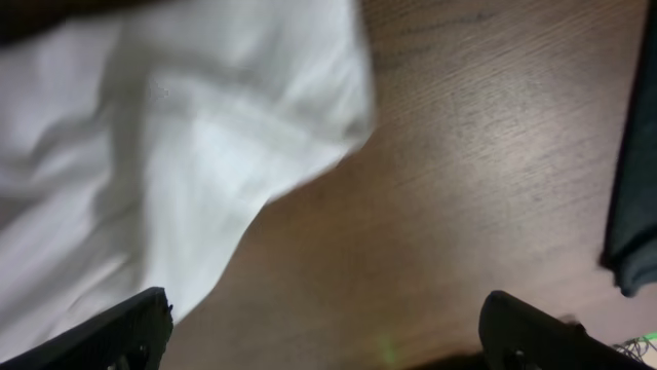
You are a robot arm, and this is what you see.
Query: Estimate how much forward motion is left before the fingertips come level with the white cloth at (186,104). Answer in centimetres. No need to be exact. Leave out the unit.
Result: 12
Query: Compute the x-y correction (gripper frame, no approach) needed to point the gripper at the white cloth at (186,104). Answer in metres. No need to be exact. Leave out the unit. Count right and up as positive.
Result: (-0.08, 0.03)
